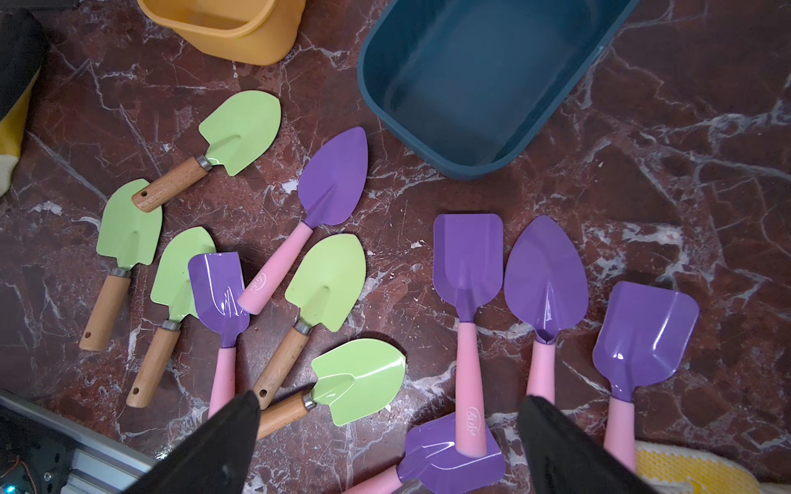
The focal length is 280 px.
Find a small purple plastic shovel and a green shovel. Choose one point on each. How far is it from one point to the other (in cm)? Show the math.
Small purple plastic shovel: at (652, 316), depth ≈ 24.6 cm
Green shovel: at (171, 292), depth ≈ 33.1 cm
Difference across the image ≈ 49.2 cm
Depth difference = 33.1 - 24.6 = 8.5 cm
Distance = √(difference across the image² + depth difference²) = √(49.2² + 8.5²) = 49.9 cm
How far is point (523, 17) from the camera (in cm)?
28.6
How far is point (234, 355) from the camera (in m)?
0.314
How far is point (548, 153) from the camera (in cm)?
28.3
